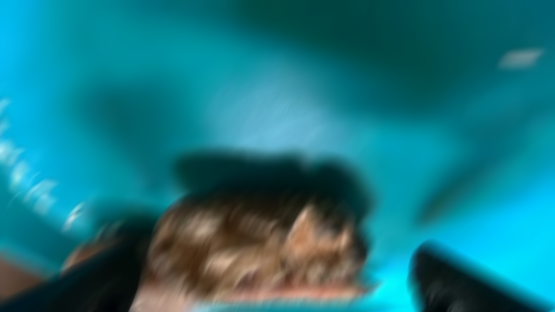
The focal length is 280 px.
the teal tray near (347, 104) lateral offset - Right 20 mm.
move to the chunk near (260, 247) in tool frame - Left 5 mm, then up 6 mm, then back 2 mm.
